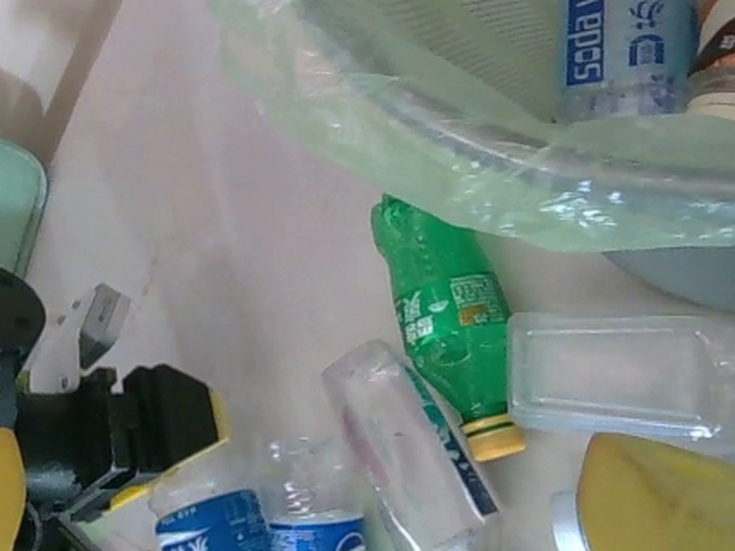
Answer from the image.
1. camera to the bin at (x=313, y=69) distance pls
I need it in millimetres.
153
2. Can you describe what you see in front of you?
Several plastic bottles and a clear rectangular container lie on a pale surface. At the top right is a container lined with a translucent pale green bag, with more bottles inside it. A black and yellow mechanical part reaches in from the left.
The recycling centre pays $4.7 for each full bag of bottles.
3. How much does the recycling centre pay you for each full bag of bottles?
It pays $4.7 for each full bag.
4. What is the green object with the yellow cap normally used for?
Holding a drink
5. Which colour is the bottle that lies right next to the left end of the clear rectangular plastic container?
Green
6. farther from camera: pixel (x=419, y=284) or pixel (x=370, y=72)?
pixel (x=419, y=284)
